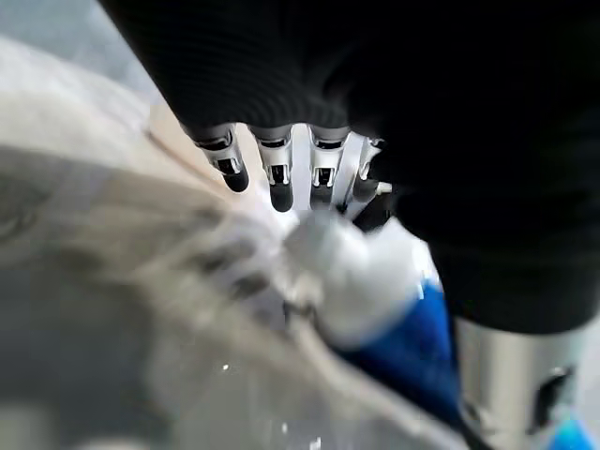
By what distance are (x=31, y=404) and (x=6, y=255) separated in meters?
0.06

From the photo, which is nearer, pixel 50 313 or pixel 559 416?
pixel 559 416

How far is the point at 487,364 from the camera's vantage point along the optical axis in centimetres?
7.3

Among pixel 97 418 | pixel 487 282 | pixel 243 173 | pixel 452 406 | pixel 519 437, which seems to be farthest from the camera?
pixel 243 173

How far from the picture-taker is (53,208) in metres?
0.14

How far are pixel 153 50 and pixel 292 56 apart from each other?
0.03 metres

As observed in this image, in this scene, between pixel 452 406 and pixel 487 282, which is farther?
pixel 452 406

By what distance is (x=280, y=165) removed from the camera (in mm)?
156

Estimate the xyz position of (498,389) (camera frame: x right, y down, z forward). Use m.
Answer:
(0.049, 0.038, 0.076)

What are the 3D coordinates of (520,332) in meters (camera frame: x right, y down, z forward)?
(0.045, 0.019, 0.062)

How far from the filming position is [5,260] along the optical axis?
119mm

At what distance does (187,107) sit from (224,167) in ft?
0.21

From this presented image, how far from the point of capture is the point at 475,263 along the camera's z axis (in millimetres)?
60

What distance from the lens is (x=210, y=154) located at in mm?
138

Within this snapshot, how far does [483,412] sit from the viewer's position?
8.5cm

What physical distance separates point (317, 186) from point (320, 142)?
0.04m

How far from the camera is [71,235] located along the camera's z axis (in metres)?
0.14

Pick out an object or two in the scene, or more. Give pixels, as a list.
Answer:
- white cap (352,280)
